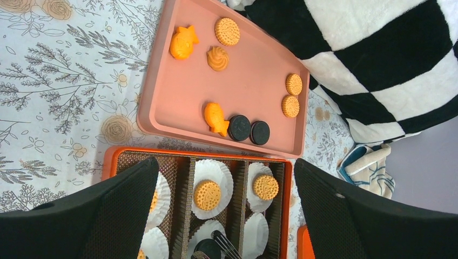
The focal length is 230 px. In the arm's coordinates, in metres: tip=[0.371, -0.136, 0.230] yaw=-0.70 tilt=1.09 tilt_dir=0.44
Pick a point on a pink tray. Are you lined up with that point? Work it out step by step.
Pink tray: at (183, 84)
Going straight down, the gripper lands at: (131, 153)
Offset right in the image ≈ 0.072 m
Offset up in the image ≈ 0.104 m
Image right, in the arm's axes = (cos(yaw), sin(yaw)) = (cos(-0.70), sin(-0.70)) = (0.765, -0.644)
Image up, in the arm's axes = (-sin(yaw), cos(yaw)) = (0.644, 0.765)
Move = offset right * image right + offset up * image up = 0.072 * (0.765, -0.644) + 0.104 * (0.644, 0.765) = (0.122, 0.033) m
New position = tip + move = (0.371, -0.136) + (0.122, 0.033) = (0.493, -0.103) m
Length of the move = sqrt(0.122^2 + 0.033^2) = 0.126 m
Lined up (within 0.02 m)? 0.126 >= 0.02, so no
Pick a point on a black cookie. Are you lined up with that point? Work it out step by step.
Black cookie: at (239, 129)
Going straight down, the gripper lands at: (131, 153)
Offset right in the image ≈ 0.174 m
Offset up in the image ≈ 0.039 m
Image right, in the arm's axes = (cos(yaw), sin(yaw)) = (cos(-0.70), sin(-0.70)) = (0.765, -0.644)
Image up, in the arm's axes = (-sin(yaw), cos(yaw)) = (0.644, 0.765)
Move = offset right * image right + offset up * image up = 0.174 * (0.765, -0.644) + 0.039 * (0.644, 0.765) = (0.158, -0.082) m
New position = tip + move = (0.371, -0.136) + (0.158, -0.082) = (0.529, -0.218) m
Length of the move = sqrt(0.158^2 + (-0.082)^2) = 0.178 m
Lined up (within 0.02 m)? 0.178 >= 0.02, so no
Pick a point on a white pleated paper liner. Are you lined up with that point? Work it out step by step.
White pleated paper liner: at (212, 170)
Going straight down, the gripper lands at: (131, 153)
Offset right in the image ≈ 0.130 m
Offset up in the image ≈ -0.030 m
Image right, in the arm's axes = (cos(yaw), sin(yaw)) = (cos(-0.70), sin(-0.70)) = (0.765, -0.644)
Image up, in the arm's axes = (-sin(yaw), cos(yaw)) = (0.644, 0.765)
Move = offset right * image right + offset up * image up = 0.130 * (0.765, -0.644) + (-0.030) * (0.644, 0.765) = (0.080, -0.107) m
New position = tip + move = (0.371, -0.136) + (0.080, -0.107) = (0.451, -0.243) m
Length of the move = sqrt(0.080^2 + (-0.107)^2) = 0.134 m
Lined up (within 0.02 m)? 0.134 >= 0.02, so no
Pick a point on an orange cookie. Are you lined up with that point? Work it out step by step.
Orange cookie: at (290, 102)
Going straight down, the gripper lands at: (131, 153)
Offset right in the image ≈ 0.315 m
Offset up in the image ≈ 0.104 m
Image right, in the arm's axes = (cos(yaw), sin(yaw)) = (cos(-0.70), sin(-0.70)) = (0.765, -0.644)
Image up, in the arm's axes = (-sin(yaw), cos(yaw)) = (0.644, 0.765)
Move = offset right * image right + offset up * image up = 0.315 * (0.765, -0.644) + 0.104 * (0.644, 0.765) = (0.308, -0.123) m
New position = tip + move = (0.371, -0.136) + (0.308, -0.123) = (0.679, -0.259) m
Length of the move = sqrt(0.308^2 + (-0.123)^2) = 0.332 m
Lined up (within 0.02 m)? 0.332 >= 0.02, so no
